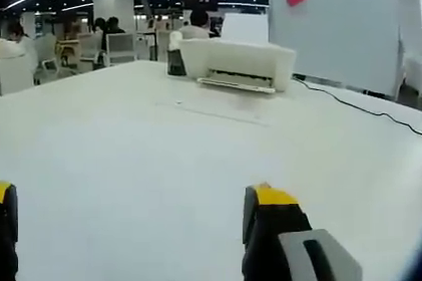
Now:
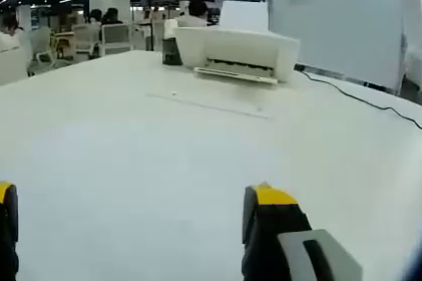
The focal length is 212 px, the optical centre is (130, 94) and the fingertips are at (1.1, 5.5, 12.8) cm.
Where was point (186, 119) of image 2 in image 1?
[191, 126]
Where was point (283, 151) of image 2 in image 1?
[277, 153]
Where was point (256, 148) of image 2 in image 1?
[253, 150]
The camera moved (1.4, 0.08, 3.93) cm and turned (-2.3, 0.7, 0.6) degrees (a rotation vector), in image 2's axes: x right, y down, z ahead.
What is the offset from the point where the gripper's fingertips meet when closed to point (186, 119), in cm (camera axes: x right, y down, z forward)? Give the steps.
Match in image 1: (191, 126)
Lens distortion: small
Corrected for the turn = (191, 126) rotated by (2.3, -0.7, -0.6) degrees = (188, 117)
Parallax in x = 188 - 186 = 2 px, too small to triangulate
Estimated depth: about 35.7 cm
Right of the camera: about 9.8 cm
Down from the camera: about 4.4 cm
Offset = (right, down, depth) - fingertips = (9.8, 4.4, 35.7) - (1.1, 5.5, 12.8) = (8.7, -1.1, 22.9) cm
Would the fingertips close on that exact spot? no
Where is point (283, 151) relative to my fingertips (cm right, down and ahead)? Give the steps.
Match in image 1: (277, 153)
Lens distortion: large, but it has little effect on this depth
Corrected for the turn = (277, 153) rotated by (2.3, -0.7, -0.6) degrees = (272, 142)
Parallax in x = 272 - 283 = -11 px
Pixels from centre = 272 - 130 = 142 px
Depth = (focal length * move right - pixels from centre * move ahead) / parallax = (212 * 1.4 - 142 * 3.93) / (-11) = (296.8 - 558.06) / (-11) = -261.26 / (-11) = 23.8 cm
Right of the camera: about 22.0 cm
Down from the camera: about 8.1 cm
Offset = (right, down, depth) - fingertips = (22.0, 8.1, 23.8) - (1.1, 5.5, 12.8) = (20.9, 2.6, 11.0) cm
Would the fingertips close on that exact spot? no
